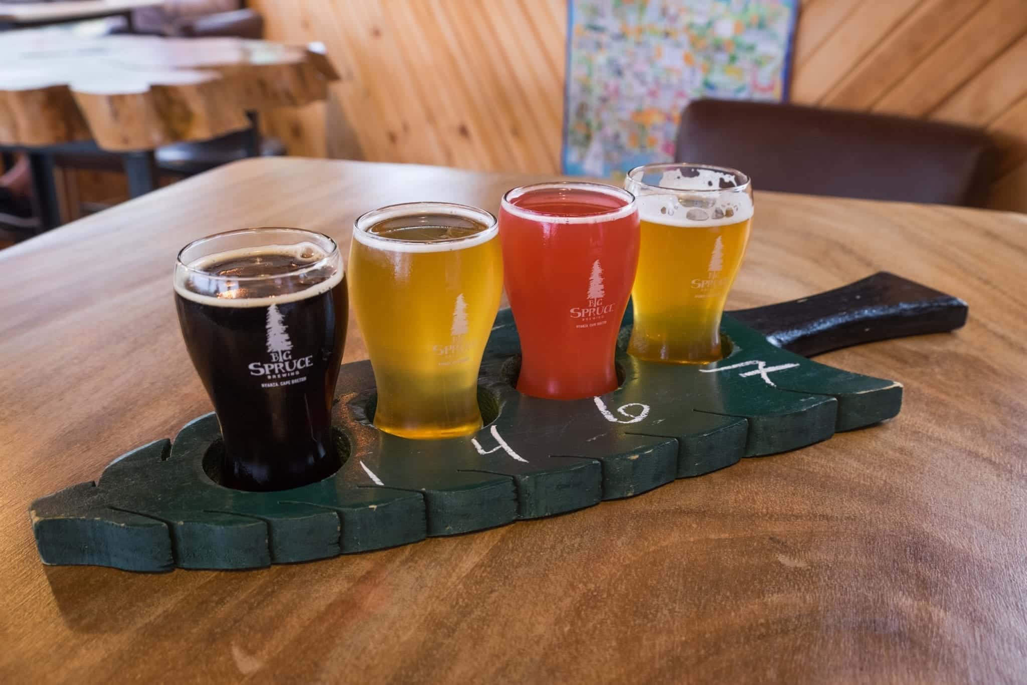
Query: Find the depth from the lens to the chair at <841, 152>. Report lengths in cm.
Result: I'd estimate 163.8 cm.
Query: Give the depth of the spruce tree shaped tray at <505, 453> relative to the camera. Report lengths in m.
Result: Approximately 0.601 m.
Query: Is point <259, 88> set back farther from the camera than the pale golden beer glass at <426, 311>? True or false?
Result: True
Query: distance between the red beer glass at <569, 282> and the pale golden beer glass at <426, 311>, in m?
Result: ~0.076 m
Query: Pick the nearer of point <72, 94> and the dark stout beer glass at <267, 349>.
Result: Closer: the dark stout beer glass at <267, 349>
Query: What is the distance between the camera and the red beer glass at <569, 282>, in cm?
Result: About 62.5 cm from the camera.
